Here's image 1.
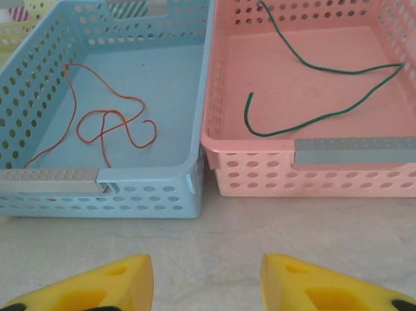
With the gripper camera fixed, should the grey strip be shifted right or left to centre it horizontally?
left

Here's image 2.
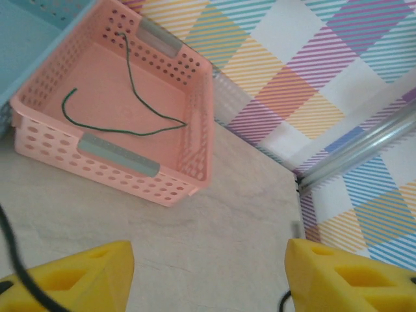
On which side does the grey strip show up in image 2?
left

